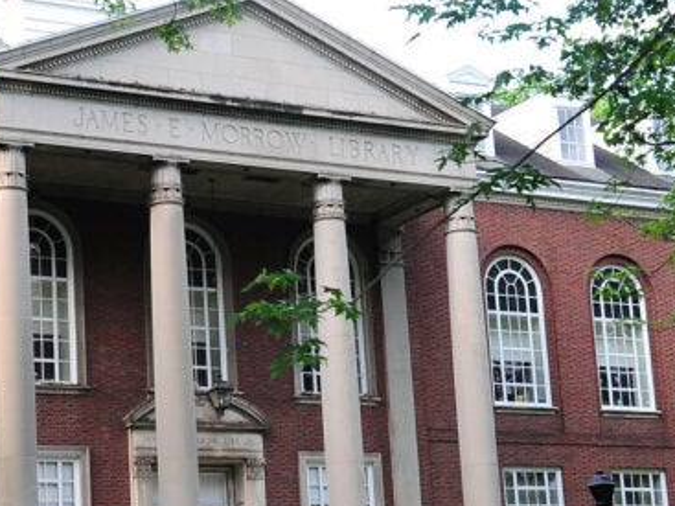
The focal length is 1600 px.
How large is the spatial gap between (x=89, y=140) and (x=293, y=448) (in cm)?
777

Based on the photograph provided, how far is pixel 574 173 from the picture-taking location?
37116 mm

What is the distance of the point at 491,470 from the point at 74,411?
24.7 ft

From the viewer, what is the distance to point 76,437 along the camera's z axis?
28.1m

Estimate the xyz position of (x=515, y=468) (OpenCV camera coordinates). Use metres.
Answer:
(3.66, 4.44, 33.10)

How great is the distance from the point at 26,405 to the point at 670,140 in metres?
13.6

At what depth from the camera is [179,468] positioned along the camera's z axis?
24956mm

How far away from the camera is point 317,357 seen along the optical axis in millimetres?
8861

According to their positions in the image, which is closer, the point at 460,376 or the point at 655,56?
the point at 655,56

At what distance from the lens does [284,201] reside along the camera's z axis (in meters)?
30.4

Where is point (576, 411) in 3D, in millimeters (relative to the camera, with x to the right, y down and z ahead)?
(5042, 3355, 34138)

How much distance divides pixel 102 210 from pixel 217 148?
3.37 m

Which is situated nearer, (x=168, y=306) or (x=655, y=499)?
(x=168, y=306)

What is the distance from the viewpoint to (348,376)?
2706 cm

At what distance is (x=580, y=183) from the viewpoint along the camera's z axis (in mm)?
34487

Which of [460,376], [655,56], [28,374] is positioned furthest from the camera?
[460,376]

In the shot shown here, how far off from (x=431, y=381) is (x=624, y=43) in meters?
23.0

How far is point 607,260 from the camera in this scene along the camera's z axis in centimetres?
3585

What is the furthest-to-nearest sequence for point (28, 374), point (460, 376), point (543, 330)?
point (543, 330), point (460, 376), point (28, 374)

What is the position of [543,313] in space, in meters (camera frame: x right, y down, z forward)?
(4.40, 1.31, 34.65)

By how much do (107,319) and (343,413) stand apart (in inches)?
197

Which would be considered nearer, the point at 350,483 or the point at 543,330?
the point at 350,483

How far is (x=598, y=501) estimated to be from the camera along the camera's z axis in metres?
23.0
